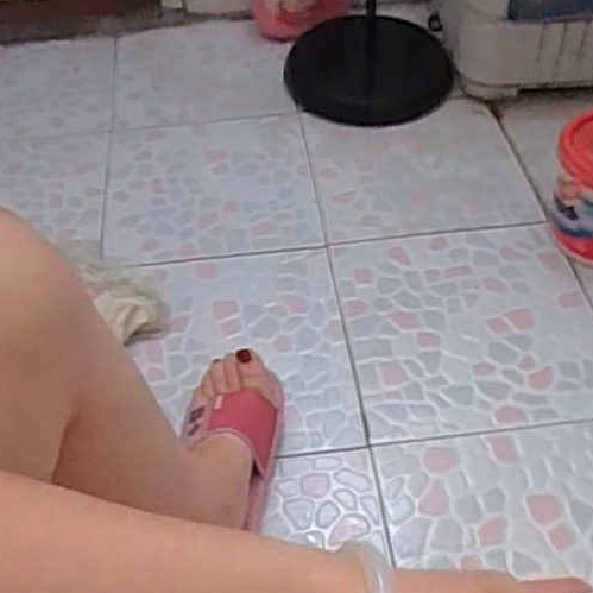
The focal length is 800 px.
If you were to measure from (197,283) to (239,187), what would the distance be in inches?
6.46

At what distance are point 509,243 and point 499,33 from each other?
30.8 cm

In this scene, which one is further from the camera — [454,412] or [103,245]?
[103,245]

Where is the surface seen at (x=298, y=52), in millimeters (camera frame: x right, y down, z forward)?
(4, -377, 1221)

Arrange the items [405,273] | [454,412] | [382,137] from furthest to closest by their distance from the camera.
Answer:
[382,137]
[405,273]
[454,412]

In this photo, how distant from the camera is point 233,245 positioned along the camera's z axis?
1.018 m

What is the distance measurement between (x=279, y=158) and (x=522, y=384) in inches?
17.87

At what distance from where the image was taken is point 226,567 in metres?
0.317

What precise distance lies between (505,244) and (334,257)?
0.705ft

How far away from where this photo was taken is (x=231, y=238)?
1024mm

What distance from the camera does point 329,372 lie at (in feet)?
2.925

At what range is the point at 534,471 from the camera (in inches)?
32.46

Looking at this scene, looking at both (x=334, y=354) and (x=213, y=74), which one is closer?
(x=334, y=354)

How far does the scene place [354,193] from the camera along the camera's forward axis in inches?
42.39

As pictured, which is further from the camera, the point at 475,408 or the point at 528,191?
the point at 528,191

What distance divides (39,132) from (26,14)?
23.9 cm

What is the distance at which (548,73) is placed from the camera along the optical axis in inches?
44.97

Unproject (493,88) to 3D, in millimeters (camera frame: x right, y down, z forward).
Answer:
(290, -305, 1162)

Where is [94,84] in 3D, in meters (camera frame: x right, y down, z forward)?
(-0.298, -0.312, 1.167)

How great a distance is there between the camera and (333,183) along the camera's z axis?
1.083 meters

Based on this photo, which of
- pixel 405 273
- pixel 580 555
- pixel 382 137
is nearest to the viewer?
pixel 580 555

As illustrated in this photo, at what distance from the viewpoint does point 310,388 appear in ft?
2.888

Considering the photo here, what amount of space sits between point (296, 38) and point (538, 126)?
1.293 ft
